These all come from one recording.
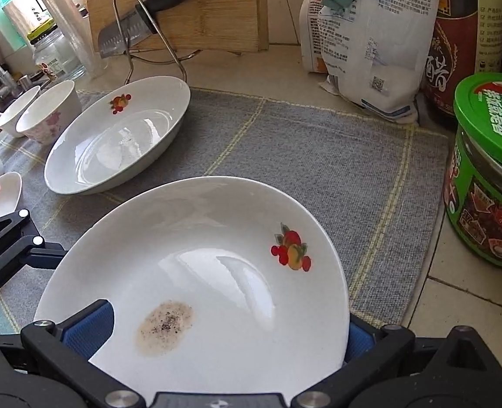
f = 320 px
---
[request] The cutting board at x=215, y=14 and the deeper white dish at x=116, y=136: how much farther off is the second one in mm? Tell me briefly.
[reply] 60mm, approximately.
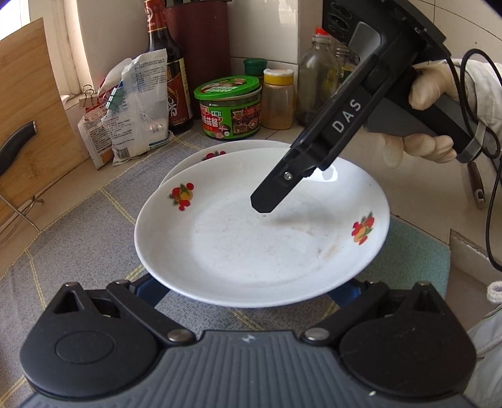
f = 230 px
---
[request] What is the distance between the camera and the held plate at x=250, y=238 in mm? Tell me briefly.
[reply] Around 167mm.
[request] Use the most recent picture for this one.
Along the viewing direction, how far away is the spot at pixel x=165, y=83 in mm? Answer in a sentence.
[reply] It's 296mm away.
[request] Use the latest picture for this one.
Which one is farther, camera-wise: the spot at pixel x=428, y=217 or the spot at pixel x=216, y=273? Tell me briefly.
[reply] the spot at pixel x=428, y=217
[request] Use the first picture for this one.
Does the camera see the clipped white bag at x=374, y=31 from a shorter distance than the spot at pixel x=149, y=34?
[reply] Yes.
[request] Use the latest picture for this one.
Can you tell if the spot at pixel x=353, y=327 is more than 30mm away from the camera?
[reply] Yes.
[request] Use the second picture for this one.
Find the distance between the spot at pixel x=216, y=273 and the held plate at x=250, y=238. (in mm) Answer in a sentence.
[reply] My estimate is 39mm.
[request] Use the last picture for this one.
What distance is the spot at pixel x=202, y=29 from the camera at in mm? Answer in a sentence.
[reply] The spot at pixel x=202, y=29 sits about 303mm away.
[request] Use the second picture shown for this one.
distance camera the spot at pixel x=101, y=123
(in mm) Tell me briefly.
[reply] Somewhere near 300mm.
